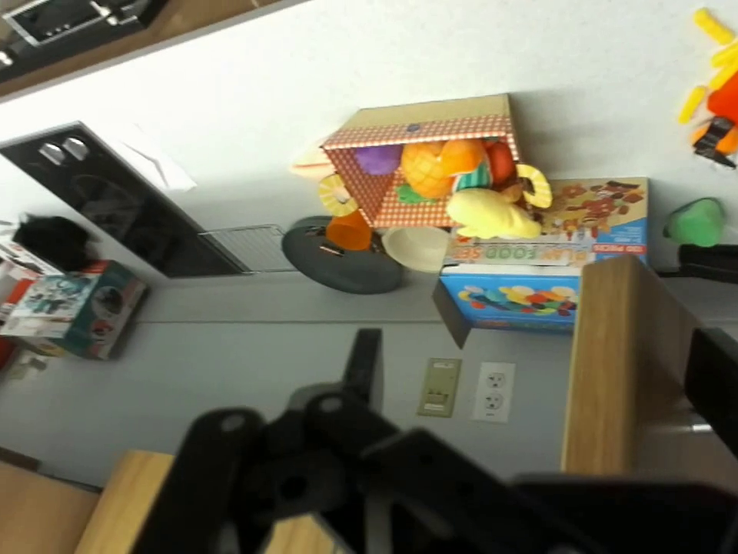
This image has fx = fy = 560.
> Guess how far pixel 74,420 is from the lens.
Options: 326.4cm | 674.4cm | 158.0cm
158.0cm
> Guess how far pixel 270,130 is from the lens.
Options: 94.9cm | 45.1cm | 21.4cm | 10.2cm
94.9cm
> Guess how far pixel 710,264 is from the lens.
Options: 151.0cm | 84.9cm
84.9cm
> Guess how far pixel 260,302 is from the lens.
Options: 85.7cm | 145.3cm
145.3cm
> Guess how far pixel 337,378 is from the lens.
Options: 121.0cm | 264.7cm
121.0cm
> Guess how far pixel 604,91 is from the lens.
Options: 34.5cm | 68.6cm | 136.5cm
68.6cm
